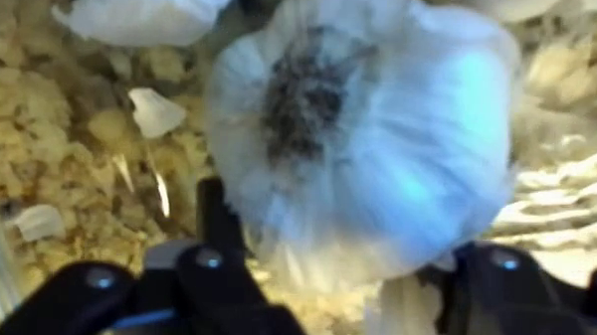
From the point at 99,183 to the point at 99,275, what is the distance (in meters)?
0.085

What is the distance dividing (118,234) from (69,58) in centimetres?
5.3

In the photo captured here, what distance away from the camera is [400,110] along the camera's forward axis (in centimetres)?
12.8

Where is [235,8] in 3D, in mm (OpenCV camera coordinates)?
(-15, -37, 171)

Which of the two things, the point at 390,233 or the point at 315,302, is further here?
the point at 315,302

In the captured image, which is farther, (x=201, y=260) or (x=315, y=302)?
(x=315, y=302)

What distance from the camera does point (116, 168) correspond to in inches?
7.60

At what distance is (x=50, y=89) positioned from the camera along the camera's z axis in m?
0.184

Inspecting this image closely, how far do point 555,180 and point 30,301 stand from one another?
0.428ft

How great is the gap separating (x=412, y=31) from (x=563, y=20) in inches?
2.15

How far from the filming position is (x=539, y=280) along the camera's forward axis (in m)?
0.128

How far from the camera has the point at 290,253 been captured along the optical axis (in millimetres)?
136

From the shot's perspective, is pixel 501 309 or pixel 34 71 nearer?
pixel 501 309

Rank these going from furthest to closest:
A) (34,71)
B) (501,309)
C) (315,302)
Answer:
(315,302), (34,71), (501,309)

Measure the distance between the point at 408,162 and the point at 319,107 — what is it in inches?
0.74

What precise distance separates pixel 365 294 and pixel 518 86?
0.067m

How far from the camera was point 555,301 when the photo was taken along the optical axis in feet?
0.396

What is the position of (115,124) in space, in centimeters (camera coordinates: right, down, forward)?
(-4.8, -1.1, 18.7)

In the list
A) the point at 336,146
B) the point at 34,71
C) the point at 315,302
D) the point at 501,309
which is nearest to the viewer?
the point at 501,309

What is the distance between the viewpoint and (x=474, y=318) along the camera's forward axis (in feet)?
0.403

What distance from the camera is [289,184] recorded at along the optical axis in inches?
5.33

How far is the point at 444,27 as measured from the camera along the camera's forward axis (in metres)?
0.130

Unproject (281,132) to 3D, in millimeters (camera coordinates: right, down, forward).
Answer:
(-4, -6, 137)
